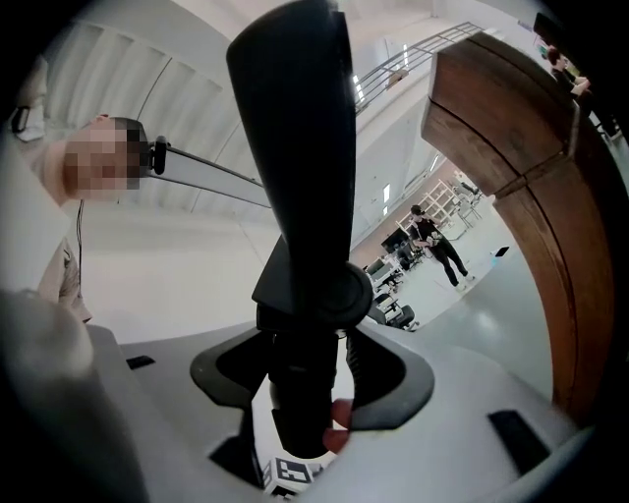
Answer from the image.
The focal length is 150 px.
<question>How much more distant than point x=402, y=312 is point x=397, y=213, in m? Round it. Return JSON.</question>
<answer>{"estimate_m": 3.5}</answer>
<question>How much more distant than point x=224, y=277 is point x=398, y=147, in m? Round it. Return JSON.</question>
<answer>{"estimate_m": 1.3}</answer>
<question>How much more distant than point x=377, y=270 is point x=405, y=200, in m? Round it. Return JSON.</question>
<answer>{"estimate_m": 0.9}</answer>
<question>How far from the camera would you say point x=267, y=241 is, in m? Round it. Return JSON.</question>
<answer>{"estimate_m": 2.0}</answer>
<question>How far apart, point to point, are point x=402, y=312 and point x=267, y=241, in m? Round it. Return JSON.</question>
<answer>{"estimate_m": 2.3}</answer>
